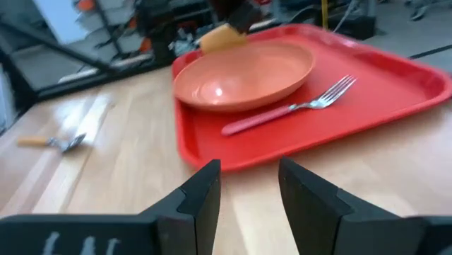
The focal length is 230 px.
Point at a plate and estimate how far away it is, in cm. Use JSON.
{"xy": [242, 77], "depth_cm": 44.2}
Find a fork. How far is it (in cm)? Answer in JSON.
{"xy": [327, 98], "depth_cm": 32.3}
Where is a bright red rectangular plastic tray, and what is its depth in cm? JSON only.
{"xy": [399, 88], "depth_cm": 31.6}
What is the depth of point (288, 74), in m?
0.40
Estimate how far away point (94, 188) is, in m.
0.28
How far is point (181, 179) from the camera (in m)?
0.27
